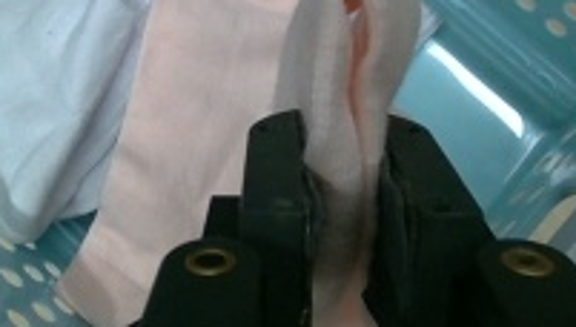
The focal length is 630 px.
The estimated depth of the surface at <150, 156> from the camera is 211 millimetres.
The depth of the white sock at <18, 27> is 232 millimetres.
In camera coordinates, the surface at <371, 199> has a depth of 95 millimetres.
